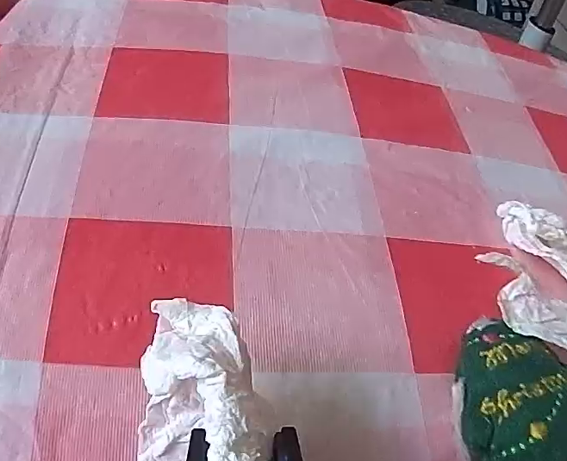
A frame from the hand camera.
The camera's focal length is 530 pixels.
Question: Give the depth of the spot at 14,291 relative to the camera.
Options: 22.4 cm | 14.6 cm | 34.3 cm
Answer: 14.6 cm

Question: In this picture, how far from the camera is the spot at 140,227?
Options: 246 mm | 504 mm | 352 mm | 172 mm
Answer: 172 mm

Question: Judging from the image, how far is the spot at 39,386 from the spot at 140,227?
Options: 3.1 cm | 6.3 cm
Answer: 6.3 cm

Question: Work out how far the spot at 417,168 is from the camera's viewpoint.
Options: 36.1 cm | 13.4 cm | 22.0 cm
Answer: 22.0 cm

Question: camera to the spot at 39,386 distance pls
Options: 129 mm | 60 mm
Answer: 129 mm

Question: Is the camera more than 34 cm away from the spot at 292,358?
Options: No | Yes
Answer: No

